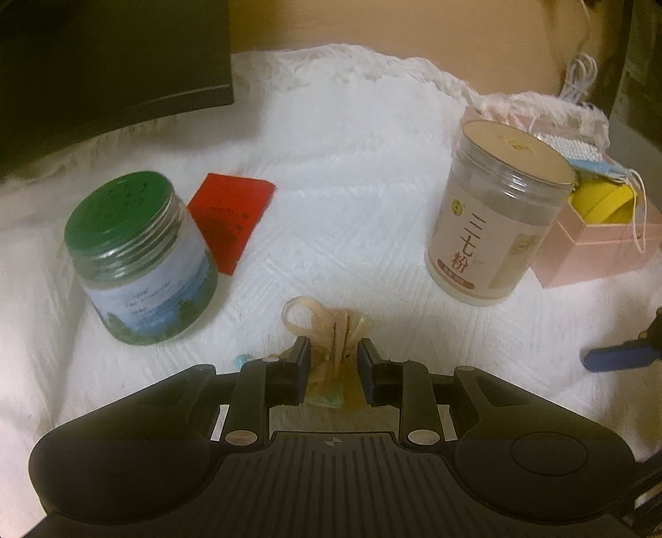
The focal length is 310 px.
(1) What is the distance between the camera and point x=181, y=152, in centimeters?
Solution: 27.3cm
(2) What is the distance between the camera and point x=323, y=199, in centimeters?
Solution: 25.6cm
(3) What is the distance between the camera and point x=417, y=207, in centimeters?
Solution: 25.5cm
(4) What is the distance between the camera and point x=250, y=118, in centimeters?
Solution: 27.7cm
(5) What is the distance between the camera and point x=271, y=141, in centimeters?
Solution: 28.5cm
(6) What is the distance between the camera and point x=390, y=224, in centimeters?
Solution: 24.0cm
